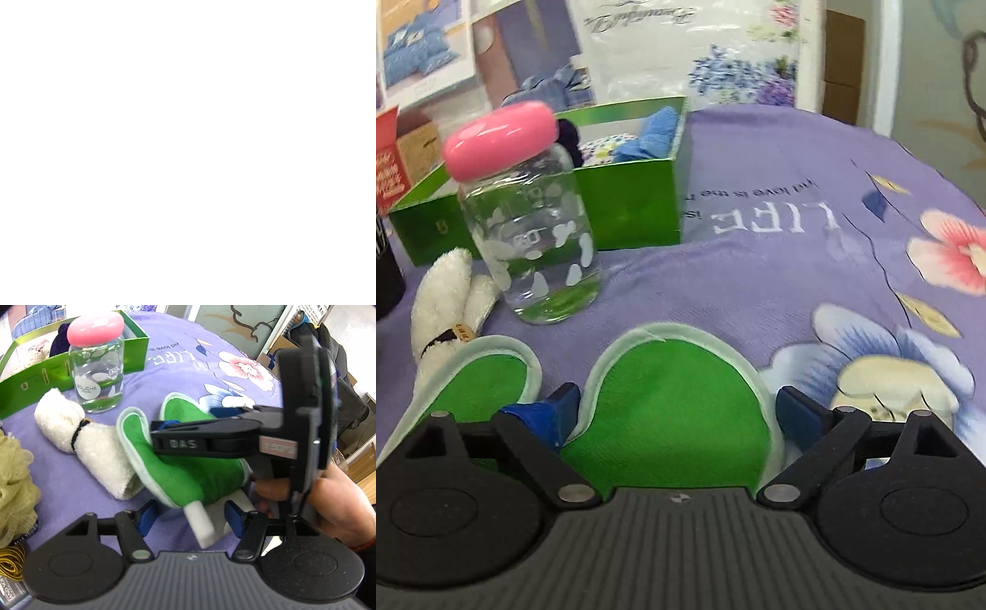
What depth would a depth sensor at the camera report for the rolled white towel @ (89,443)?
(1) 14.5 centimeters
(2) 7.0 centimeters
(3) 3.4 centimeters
(1) 14.5 centimeters

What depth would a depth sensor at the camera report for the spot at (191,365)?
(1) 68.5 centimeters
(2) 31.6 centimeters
(2) 31.6 centimeters

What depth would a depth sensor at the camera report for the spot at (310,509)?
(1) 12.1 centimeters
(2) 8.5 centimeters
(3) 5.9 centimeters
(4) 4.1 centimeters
(1) 12.1 centimeters

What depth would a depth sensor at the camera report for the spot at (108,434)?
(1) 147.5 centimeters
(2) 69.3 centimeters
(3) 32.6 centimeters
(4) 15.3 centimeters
(4) 15.3 centimeters

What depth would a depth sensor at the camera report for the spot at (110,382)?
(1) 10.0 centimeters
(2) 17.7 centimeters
(2) 17.7 centimeters

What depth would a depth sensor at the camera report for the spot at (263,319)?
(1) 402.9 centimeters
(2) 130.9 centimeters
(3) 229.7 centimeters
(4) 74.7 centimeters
(4) 74.7 centimeters

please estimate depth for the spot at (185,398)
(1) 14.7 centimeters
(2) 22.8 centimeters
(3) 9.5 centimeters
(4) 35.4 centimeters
(2) 22.8 centimeters

